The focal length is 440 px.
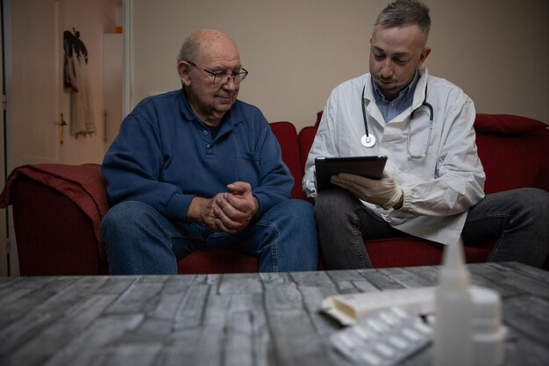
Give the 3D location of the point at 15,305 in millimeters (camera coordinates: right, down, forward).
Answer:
(-420, 198, 708)

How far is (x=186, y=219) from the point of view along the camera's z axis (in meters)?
1.40

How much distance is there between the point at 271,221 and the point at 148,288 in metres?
0.69

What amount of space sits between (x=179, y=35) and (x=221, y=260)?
1436 millimetres

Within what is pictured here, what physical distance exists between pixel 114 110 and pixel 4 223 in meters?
2.85

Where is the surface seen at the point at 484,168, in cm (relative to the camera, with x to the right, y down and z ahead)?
(98, -7, 204)

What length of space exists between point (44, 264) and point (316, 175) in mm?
908

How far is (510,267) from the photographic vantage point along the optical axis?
996 millimetres

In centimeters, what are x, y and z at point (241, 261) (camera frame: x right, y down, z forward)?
(-11, 26, 144)

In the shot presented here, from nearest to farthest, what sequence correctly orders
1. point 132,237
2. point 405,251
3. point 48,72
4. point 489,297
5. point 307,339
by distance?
point 489,297 < point 307,339 < point 132,237 < point 405,251 < point 48,72

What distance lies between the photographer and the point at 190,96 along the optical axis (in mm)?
1700

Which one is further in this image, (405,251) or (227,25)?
(227,25)

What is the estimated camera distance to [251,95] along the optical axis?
7.90 ft

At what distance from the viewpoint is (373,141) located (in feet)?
5.50

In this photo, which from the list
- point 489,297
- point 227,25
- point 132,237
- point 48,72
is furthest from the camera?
point 48,72

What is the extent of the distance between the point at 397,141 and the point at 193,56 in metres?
0.83

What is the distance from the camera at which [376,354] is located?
19.7 inches

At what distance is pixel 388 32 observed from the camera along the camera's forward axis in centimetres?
160

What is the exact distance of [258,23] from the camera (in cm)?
239

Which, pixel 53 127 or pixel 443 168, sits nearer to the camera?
pixel 443 168

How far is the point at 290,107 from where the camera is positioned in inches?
95.4

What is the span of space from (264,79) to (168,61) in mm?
524

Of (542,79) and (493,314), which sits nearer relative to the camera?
(493,314)
